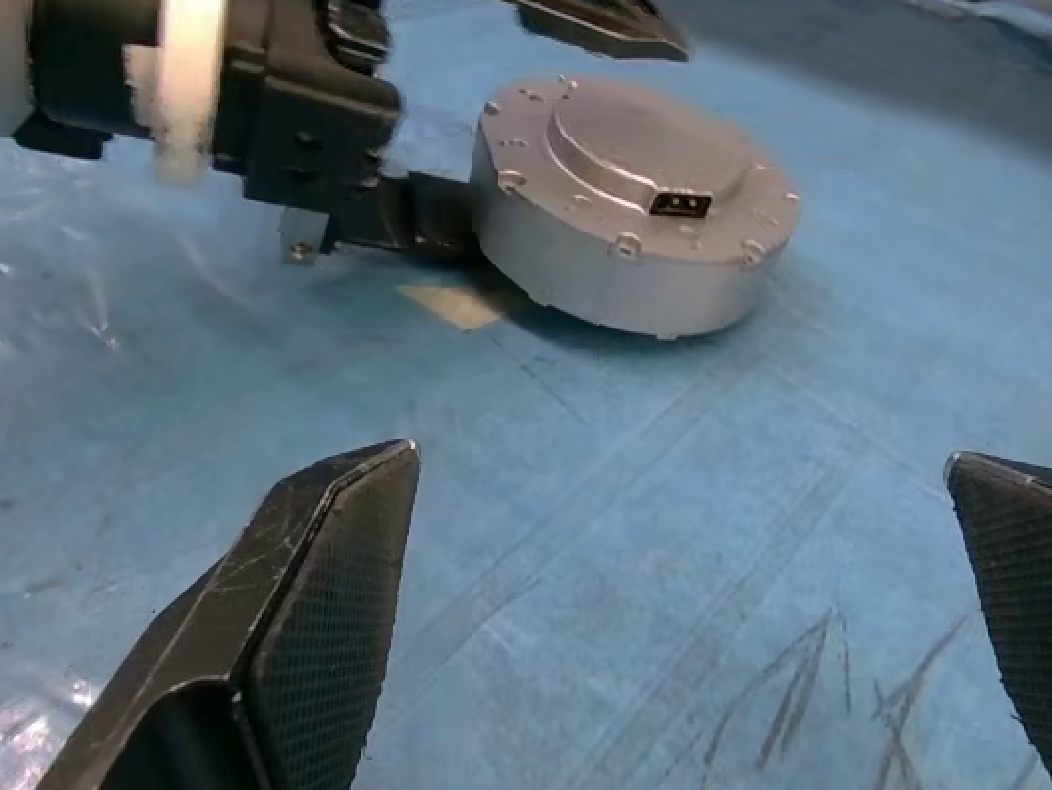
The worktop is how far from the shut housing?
Roughly 0.101m
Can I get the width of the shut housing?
Roughly 0.089m
